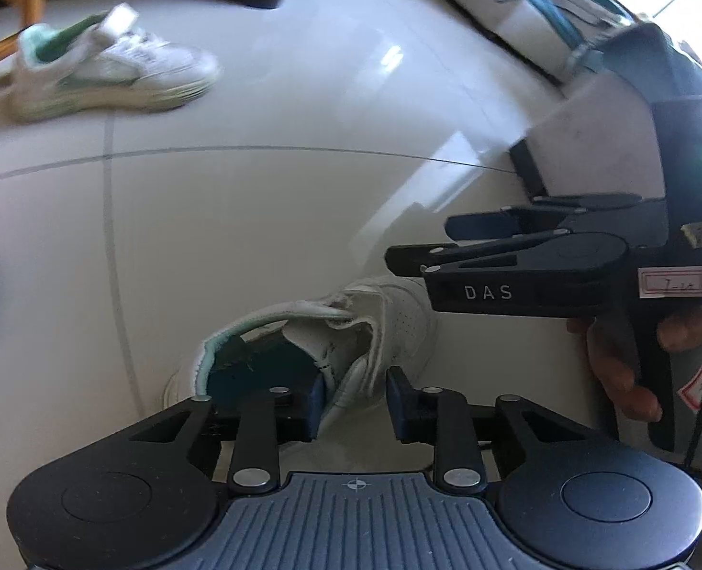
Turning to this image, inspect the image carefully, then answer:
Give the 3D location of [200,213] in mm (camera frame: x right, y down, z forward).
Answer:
(-102, -48, 224)

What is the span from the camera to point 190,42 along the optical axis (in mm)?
292

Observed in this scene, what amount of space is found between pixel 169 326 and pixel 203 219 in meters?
0.077

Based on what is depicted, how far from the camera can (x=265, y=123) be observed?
0.289 meters

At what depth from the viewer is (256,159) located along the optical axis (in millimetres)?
267

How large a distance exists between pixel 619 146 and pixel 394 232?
1.090 feet

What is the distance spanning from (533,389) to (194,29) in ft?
1.766

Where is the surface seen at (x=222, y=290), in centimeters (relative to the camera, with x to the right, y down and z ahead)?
(-7.9, 0.4, 21.1)

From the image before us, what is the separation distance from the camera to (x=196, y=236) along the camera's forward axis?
0.217m

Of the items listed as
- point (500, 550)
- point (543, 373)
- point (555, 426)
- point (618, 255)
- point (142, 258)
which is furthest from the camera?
point (543, 373)

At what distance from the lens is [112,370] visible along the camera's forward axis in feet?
0.520

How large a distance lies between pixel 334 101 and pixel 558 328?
370 mm

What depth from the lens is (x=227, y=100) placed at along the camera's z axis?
28.0 centimetres

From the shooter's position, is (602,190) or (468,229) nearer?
(468,229)

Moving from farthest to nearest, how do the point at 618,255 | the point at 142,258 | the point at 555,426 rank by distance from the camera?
the point at 142,258 > the point at 618,255 > the point at 555,426

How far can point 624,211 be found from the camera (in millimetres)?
142

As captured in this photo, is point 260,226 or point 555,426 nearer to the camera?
point 555,426

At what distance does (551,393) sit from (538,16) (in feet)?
4.776

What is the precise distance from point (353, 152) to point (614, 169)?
12.97 inches

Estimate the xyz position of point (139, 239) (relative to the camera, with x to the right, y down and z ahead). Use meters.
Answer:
(-0.132, -0.029, 0.196)

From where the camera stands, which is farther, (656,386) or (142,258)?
(142,258)

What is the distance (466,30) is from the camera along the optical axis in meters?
0.927

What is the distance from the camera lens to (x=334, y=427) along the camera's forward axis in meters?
0.209
